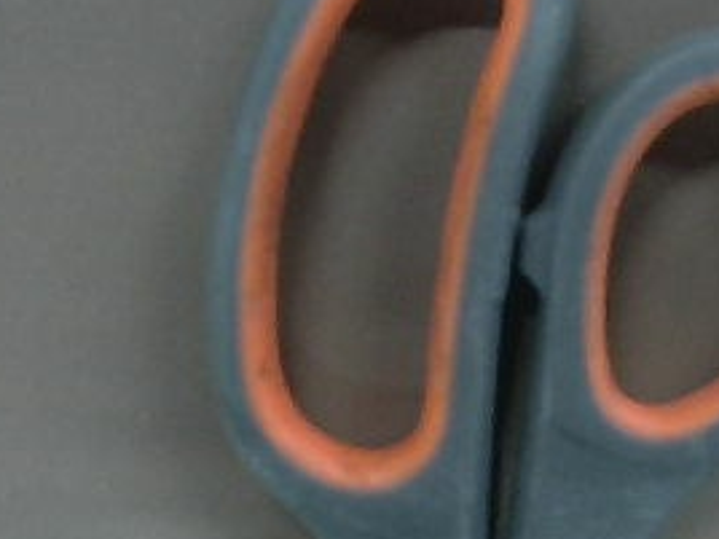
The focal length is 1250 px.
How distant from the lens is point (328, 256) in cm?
15.1

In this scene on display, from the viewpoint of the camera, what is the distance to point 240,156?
0.477 ft

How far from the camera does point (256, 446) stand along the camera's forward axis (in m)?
0.14

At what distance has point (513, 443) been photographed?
0.478 ft

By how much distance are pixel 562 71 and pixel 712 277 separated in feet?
0.10

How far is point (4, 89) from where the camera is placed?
15.3 centimetres

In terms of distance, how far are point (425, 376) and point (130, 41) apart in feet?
0.17

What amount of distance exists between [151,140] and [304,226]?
21mm

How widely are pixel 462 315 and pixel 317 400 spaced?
0.02 m

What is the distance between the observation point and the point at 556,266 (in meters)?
0.14

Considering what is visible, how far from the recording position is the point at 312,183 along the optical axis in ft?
0.49

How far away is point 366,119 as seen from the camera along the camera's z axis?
149mm

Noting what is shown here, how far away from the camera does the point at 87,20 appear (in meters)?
0.15

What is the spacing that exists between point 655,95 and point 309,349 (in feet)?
0.17

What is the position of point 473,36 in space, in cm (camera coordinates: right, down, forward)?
(1.4, -2.8, 14.7)

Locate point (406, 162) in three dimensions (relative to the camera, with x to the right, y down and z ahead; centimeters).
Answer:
(0.6, -1.3, 14.9)

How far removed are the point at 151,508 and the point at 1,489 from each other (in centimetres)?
1.8

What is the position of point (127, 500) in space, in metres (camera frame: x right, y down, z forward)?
(-0.028, 0.028, 0.156)
